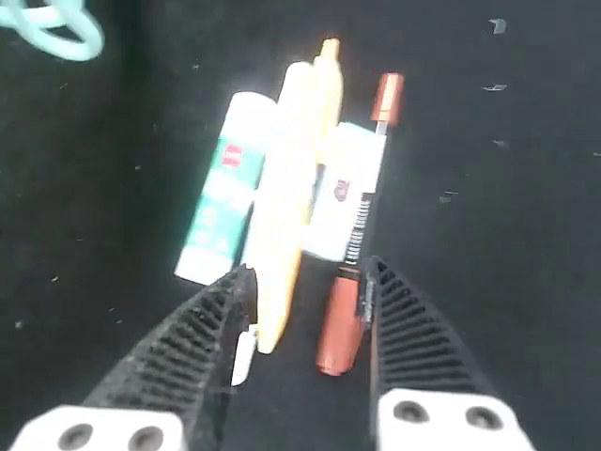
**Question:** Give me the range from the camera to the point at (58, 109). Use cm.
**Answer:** 18.5 cm

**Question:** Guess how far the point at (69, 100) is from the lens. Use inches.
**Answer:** 7.3 in

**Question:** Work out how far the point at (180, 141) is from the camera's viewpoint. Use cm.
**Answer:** 19.2 cm

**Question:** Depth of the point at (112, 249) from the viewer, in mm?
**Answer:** 183 mm

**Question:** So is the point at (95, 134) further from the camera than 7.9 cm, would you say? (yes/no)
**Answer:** yes

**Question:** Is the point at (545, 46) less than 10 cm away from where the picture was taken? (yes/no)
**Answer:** no

